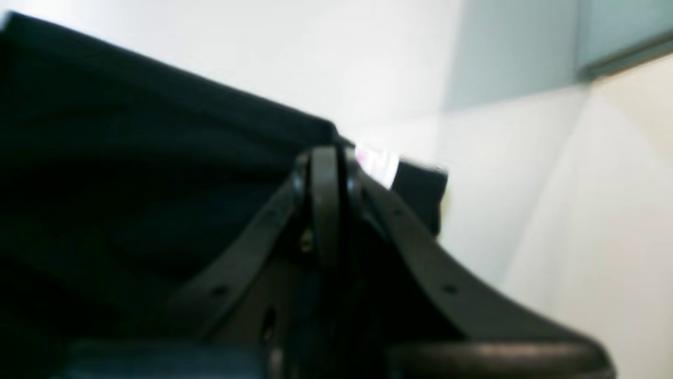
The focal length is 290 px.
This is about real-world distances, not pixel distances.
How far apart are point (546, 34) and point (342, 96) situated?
214mm

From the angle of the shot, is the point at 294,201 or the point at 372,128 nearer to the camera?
the point at 294,201

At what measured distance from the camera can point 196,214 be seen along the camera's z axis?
5.83 inches

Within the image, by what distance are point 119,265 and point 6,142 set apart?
0.08 m

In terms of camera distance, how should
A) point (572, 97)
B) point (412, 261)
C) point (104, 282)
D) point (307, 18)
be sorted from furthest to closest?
1. point (572, 97)
2. point (307, 18)
3. point (104, 282)
4. point (412, 261)

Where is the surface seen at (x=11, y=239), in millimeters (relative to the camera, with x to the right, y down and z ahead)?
(-145, 22, 125)

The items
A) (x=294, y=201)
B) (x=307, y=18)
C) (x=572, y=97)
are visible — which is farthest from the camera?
(x=572, y=97)

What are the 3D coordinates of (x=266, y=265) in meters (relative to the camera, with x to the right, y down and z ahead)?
(-0.016, 0.018, 0.068)

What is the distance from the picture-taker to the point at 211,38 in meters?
0.17

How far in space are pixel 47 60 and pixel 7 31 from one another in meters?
0.02

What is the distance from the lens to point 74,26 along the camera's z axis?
0.15 meters

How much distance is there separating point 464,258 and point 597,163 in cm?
18.1

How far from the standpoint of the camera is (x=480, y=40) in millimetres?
238

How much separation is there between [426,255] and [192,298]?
0.05 m

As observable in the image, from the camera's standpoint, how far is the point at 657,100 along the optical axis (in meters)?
0.31

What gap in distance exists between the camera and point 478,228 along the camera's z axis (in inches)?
8.83

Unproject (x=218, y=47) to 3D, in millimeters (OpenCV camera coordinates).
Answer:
(-72, -87, 175)

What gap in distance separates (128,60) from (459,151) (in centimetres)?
22.3

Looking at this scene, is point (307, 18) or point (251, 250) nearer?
point (251, 250)

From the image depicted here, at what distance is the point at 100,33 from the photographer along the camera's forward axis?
15.6 cm

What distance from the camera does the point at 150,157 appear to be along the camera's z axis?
0.14 meters

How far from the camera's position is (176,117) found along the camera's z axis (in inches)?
5.87

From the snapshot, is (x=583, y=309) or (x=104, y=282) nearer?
(x=104, y=282)
